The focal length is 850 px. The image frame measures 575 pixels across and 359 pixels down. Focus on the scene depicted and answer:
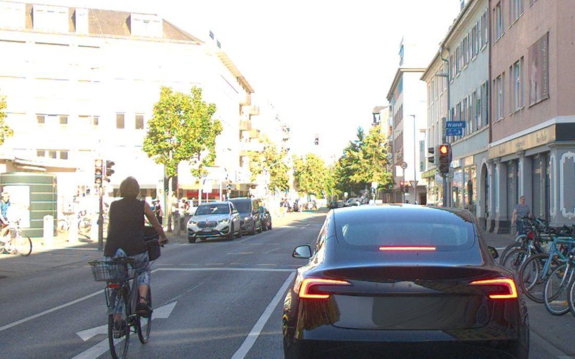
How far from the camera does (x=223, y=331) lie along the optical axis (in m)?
10.0

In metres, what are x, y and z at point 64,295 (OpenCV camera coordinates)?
(-3.84, 1.92, 15.11)

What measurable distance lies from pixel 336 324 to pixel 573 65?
75.8ft

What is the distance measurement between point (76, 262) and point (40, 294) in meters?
9.73

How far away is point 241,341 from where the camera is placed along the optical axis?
30.6 feet

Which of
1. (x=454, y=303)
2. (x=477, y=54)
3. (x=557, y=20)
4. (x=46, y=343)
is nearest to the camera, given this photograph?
(x=454, y=303)

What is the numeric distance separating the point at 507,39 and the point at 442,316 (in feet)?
103

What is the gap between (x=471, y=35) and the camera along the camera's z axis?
44701 mm

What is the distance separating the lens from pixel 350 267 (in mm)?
5722

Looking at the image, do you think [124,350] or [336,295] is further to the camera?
[124,350]

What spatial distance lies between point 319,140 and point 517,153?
1295 inches

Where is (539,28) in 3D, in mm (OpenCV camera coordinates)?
(8907, -5138, 29437)

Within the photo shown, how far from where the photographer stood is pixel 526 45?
103 ft

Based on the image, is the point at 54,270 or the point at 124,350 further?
the point at 54,270

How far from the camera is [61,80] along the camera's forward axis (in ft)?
269

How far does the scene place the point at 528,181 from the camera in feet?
104

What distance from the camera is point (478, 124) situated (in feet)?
138

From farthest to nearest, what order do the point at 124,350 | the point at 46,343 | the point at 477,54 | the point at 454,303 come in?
the point at 477,54
the point at 46,343
the point at 124,350
the point at 454,303

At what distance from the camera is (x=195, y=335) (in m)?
9.70

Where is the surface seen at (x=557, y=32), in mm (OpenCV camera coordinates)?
(8735, -4564, 26767)

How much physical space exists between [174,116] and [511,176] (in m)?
17.6

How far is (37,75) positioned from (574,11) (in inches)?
2503

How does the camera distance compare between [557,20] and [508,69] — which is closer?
[557,20]
